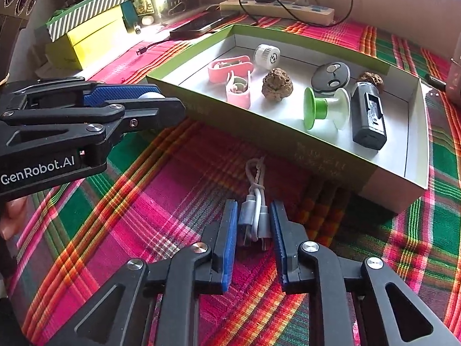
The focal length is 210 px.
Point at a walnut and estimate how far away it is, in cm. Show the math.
Position in the image: (276, 83)
Endpoints: (262, 93), (289, 76)
Apparent span = √((289 - 262)² + (93 - 76)²) = 32 px
Real span ≈ 2.7 cm
Distance from the camera = focal length · real span / apparent span = 210 · 2.7 / 32 = 17.7 cm
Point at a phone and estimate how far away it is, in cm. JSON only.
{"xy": [192, 29], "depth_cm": 30.8}
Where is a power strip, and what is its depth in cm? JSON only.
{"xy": [311, 14], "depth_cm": 33.5}
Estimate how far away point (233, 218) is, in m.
0.101
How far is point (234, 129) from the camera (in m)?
0.153
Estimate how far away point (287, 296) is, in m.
0.096
